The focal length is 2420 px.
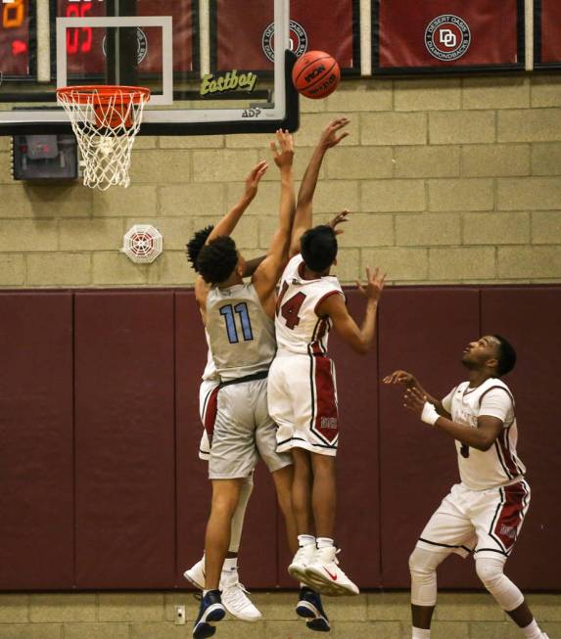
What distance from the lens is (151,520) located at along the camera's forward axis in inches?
718

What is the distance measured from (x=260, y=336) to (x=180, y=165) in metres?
4.62

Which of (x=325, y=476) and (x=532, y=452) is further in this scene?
(x=532, y=452)

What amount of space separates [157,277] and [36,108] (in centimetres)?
331

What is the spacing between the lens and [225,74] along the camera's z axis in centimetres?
1536

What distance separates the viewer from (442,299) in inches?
712

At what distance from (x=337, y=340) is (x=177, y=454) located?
148 centimetres

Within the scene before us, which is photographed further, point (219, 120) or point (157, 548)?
point (157, 548)

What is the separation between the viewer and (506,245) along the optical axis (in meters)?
18.3

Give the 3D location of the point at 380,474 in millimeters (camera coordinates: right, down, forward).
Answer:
(748, 1158, 18125)

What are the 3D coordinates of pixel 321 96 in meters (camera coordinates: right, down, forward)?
(0.24, -1.31, 14.16)

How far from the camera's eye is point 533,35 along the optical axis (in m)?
18.1

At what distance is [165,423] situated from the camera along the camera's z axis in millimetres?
18203

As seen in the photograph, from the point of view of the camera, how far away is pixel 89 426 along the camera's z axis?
18.2m

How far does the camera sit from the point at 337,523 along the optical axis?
714 inches

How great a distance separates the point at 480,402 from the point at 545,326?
3.08 metres

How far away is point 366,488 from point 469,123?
287 centimetres

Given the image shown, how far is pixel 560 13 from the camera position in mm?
18062

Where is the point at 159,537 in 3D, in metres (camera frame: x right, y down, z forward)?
(-0.92, 1.65, 18.27)

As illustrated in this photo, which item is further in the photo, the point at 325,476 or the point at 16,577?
the point at 16,577

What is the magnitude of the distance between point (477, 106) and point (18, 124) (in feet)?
14.7
